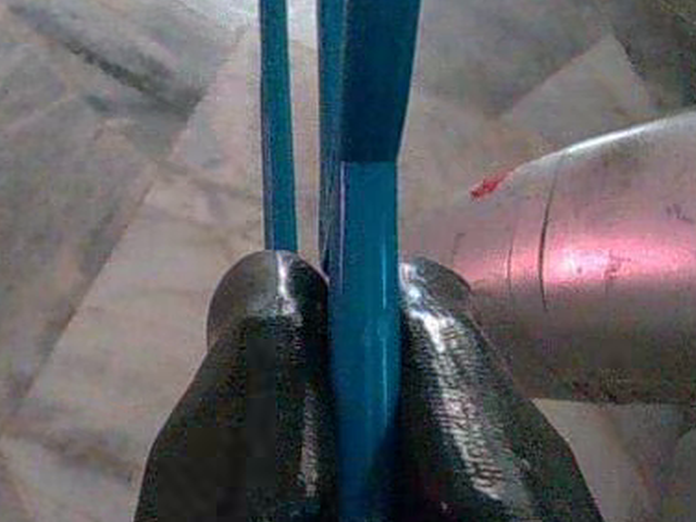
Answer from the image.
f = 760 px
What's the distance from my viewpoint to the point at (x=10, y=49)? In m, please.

0.838 meters

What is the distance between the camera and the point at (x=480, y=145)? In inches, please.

40.5 inches

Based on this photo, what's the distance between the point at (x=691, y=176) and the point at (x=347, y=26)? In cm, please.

19.3 centimeters

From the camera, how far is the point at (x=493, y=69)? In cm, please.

110.1 centimeters

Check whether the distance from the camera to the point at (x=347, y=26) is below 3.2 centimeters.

no

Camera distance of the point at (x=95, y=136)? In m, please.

0.832 meters

